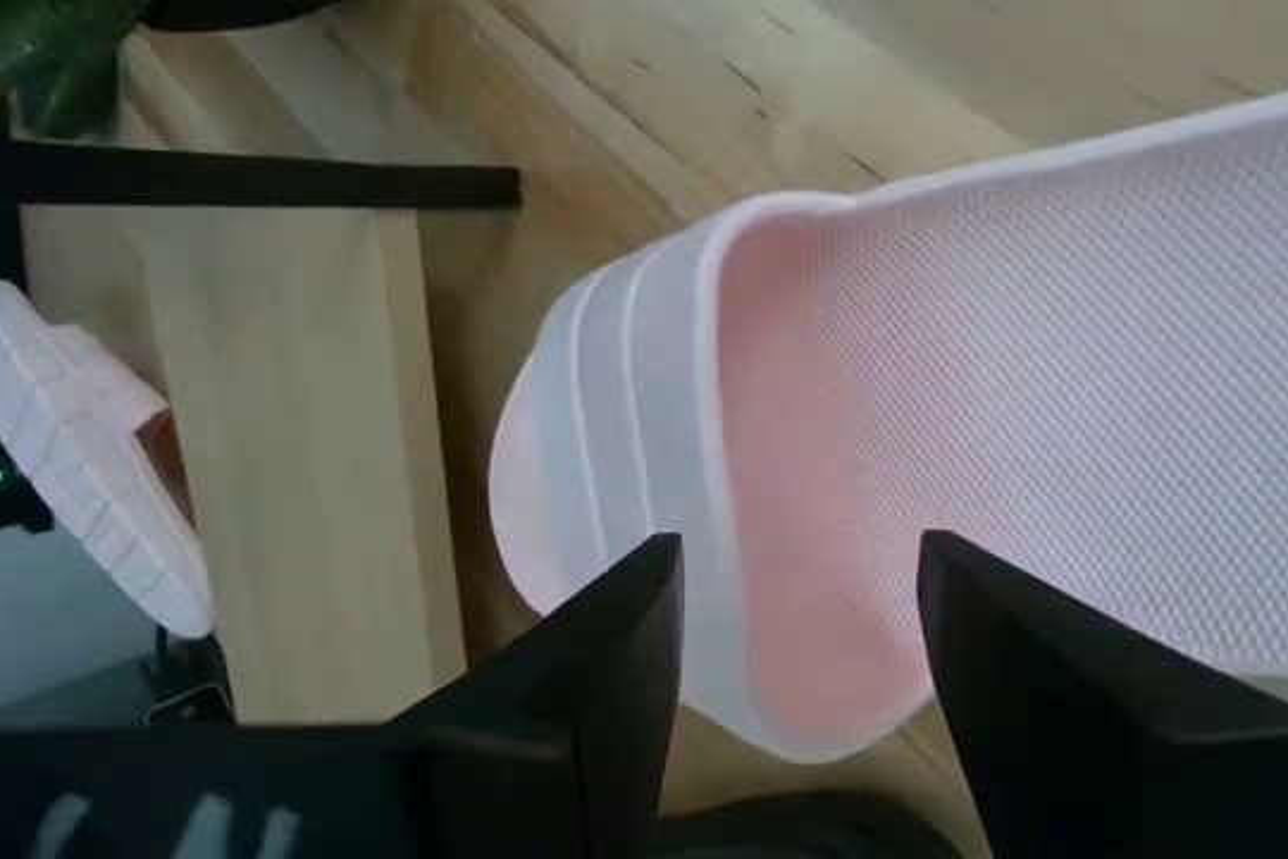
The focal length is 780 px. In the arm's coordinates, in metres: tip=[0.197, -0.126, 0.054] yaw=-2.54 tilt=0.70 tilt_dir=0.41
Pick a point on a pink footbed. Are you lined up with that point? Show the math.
Pink footbed: at (1105, 409)
Where the gripper would land, going straight down: (983, 472)
Error right in the image ≈ 0.020 m
Error up in the image ≈ 0.015 m
Image right, in the arm's axes = (cos(yaw), sin(yaw)) = (cos(-2.54), sin(-2.54)) = (-0.824, -0.566)
Image up, in the arm's axes = (-sin(yaw), cos(yaw)) = (0.566, -0.824)
Move = error right × image right + error up × image up = 0.020 × (-0.824, -0.566) + 0.015 × (0.566, -0.824) = (-0.008, -0.024) m
Goal = tip + move = (0.197, -0.126) + (-0.008, -0.024) = (0.189, -0.150) m
Distance to move = √((-0.008)² + (-0.024)²) = 0.025 m
Lined up (within 0.02 m)? 0.025 ≥ 0.02, so no
